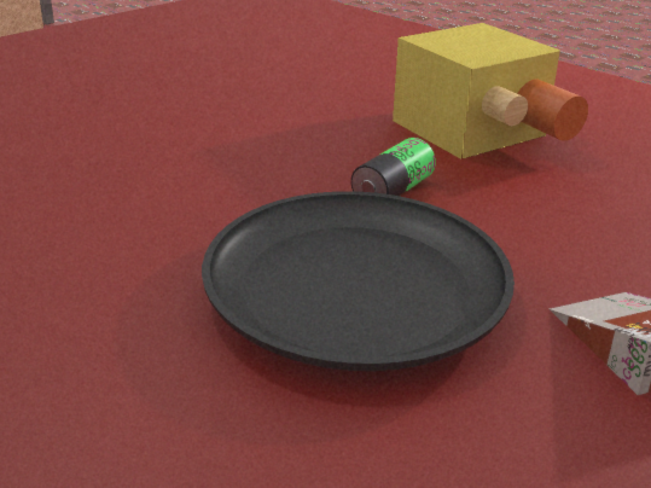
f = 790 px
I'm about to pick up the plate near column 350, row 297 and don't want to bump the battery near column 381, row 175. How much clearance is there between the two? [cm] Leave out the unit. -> 0.6
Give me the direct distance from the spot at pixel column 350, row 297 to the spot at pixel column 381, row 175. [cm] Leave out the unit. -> 9.3
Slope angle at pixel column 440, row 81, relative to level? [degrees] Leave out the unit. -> 90
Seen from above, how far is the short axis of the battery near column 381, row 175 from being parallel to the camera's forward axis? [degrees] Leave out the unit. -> 52
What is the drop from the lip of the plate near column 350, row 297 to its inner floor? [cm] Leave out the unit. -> 1.2
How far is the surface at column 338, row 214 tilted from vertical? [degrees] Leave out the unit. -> 61
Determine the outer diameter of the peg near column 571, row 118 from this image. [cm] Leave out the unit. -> 2.9
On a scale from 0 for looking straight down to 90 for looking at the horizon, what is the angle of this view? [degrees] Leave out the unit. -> 59
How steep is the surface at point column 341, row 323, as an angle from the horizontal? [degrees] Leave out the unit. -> 0
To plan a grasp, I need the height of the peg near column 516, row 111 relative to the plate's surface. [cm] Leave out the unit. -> 2.0
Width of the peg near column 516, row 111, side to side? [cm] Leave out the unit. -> 1.9
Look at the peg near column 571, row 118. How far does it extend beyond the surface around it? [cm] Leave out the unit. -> 3.5
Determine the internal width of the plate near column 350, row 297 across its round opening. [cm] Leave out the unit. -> 13.5
